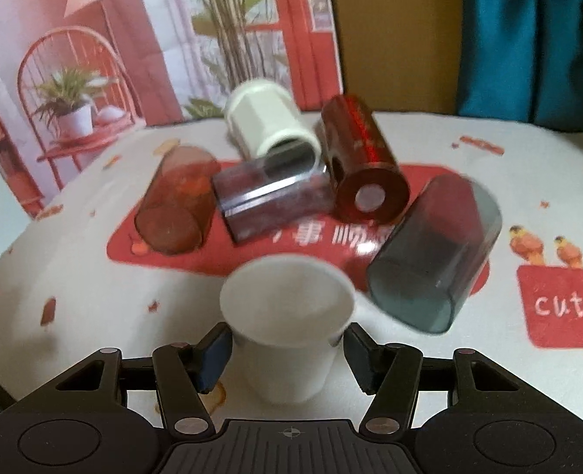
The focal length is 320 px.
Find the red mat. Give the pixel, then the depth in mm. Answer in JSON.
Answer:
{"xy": [303, 242], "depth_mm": 273}

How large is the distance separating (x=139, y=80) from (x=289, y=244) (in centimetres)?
65.0

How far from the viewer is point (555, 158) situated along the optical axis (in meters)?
0.308

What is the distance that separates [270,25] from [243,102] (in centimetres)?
36.8

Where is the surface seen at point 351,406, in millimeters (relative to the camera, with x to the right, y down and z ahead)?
(35, 99, 169)

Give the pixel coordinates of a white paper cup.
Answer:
[288, 325]

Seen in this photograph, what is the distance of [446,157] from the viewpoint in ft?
1.105

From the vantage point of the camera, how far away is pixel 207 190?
294 mm

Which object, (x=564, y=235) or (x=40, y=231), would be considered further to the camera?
(x=40, y=231)

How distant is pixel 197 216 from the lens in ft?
0.892

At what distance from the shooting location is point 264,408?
177mm

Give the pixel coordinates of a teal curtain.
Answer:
(555, 33)

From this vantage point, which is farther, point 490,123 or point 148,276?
point 490,123

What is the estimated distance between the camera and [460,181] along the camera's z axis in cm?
22.2

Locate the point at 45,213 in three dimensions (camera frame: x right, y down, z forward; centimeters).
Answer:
(-40.6, -4.2, 42.1)

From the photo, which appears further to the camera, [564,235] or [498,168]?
[498,168]

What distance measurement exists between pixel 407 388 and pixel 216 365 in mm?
66

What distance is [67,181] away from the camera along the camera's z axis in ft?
2.860

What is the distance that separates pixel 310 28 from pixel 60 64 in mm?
641

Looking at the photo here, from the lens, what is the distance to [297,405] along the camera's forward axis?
0.571ft
